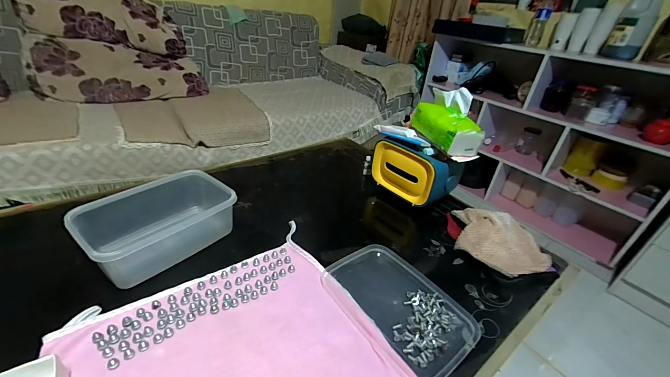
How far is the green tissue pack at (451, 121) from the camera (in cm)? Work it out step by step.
Edge pixels: (409, 123), (476, 124)
Physical span: about 16.2 cm
Apparent span = sqrt((476 - 409)^2 + (124 - 123)^2) = 67 px
Focal length: about 290 px
Depth = focal length * physical span / apparent span = 290 * 16.2 / 67 = 70.1 cm
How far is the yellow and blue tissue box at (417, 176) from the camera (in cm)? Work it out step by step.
Edge pixels: (371, 156), (457, 185)
Physical span: about 23.7 cm
Apparent span = sqrt((457 - 371)^2 + (185 - 156)^2) = 91 px
Depth = focal length * physical span / apparent span = 290 * 23.7 / 91 = 75.5 cm
